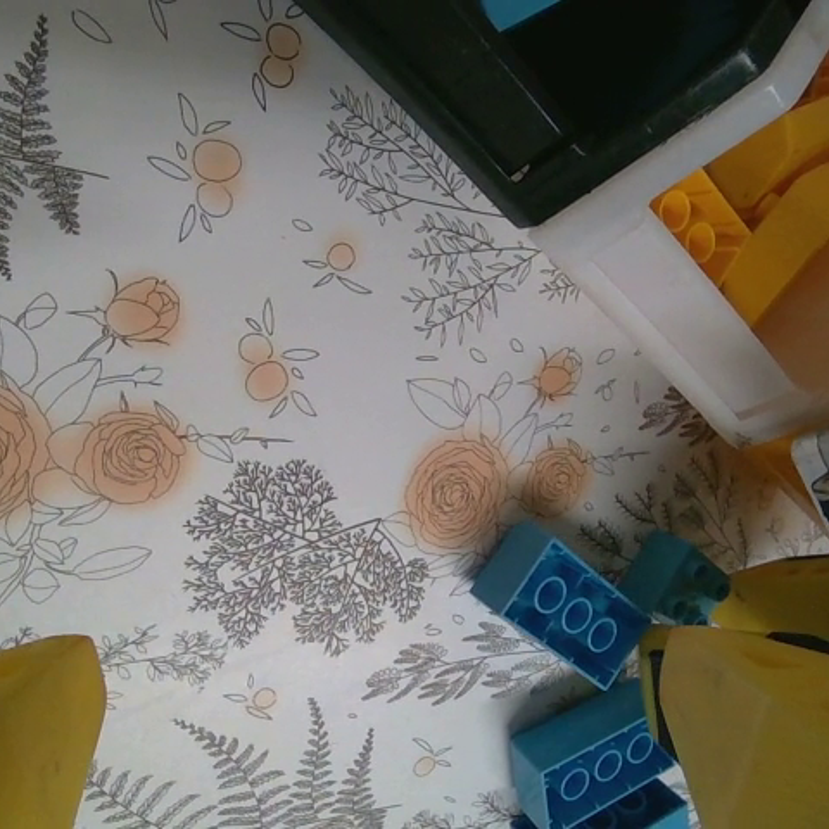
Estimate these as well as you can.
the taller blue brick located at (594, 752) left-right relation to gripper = right
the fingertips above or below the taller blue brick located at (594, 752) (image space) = above
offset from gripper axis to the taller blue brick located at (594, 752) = 8.4 centimeters right / 15.4 centimeters down
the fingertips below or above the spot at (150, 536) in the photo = below
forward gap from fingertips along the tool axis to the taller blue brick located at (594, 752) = 10.3 centimeters
